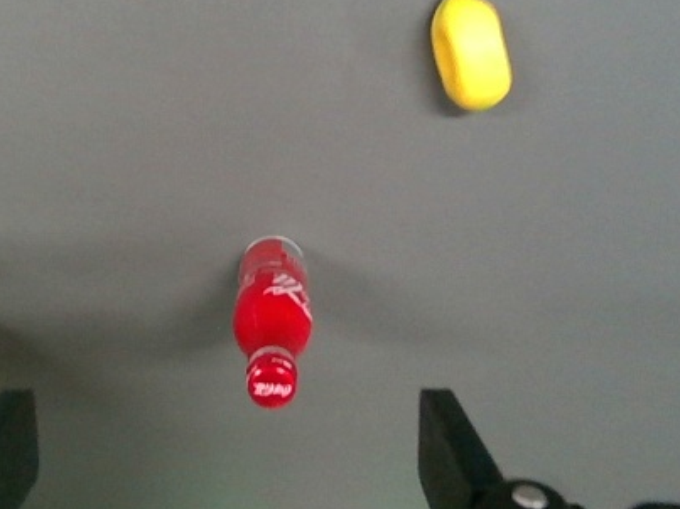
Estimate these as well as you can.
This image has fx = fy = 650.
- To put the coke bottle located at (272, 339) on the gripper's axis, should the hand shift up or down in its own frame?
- Down.
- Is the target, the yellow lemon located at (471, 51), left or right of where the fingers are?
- Right.
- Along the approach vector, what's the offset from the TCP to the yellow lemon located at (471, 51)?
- 30.8 cm.
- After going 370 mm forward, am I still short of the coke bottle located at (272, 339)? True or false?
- False.
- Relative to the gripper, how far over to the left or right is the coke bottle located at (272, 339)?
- 1.6 cm to the right.
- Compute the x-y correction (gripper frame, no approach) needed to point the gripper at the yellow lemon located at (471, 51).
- 15.3 cm to the right / 10.3 cm up.
